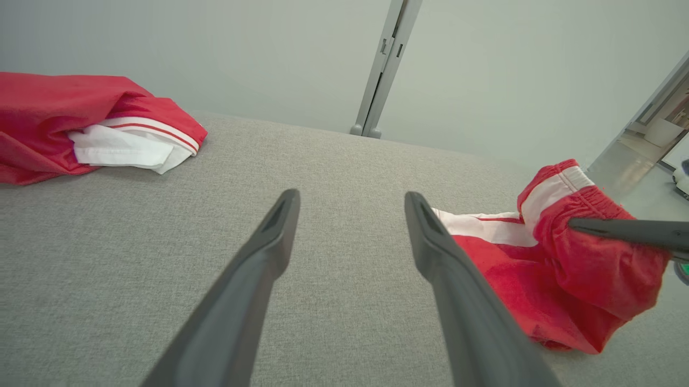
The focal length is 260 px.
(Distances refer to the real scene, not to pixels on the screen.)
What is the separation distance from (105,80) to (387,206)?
1.264 ft

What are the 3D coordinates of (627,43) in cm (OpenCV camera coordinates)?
(91.1, -45.6, 78.4)

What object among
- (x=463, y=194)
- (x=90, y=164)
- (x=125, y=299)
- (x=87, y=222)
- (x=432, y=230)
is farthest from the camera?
(x=463, y=194)

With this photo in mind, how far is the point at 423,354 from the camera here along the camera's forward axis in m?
0.214

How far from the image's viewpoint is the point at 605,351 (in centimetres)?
26.4

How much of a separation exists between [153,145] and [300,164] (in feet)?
0.551

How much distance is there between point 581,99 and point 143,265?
1263 mm

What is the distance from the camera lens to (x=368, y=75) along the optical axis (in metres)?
0.773

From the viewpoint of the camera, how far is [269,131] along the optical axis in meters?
0.431

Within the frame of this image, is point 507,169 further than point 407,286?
Yes

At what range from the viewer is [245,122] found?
437 mm

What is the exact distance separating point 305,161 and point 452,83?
0.665 metres

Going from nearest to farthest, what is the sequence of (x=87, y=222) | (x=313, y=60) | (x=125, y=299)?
1. (x=125, y=299)
2. (x=87, y=222)
3. (x=313, y=60)

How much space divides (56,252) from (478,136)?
1.064m

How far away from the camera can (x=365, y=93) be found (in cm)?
80.6

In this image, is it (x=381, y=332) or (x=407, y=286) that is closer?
(x=381, y=332)

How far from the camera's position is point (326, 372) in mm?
188

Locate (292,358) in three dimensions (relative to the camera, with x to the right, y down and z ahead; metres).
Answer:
(-0.038, 0.127, 0.188)

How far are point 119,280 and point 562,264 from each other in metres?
0.385

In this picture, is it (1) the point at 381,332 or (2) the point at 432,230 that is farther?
(1) the point at 381,332

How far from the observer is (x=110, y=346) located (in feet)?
0.535

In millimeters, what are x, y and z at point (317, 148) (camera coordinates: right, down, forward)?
(-43, -59, 418)

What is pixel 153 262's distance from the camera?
0.689 ft
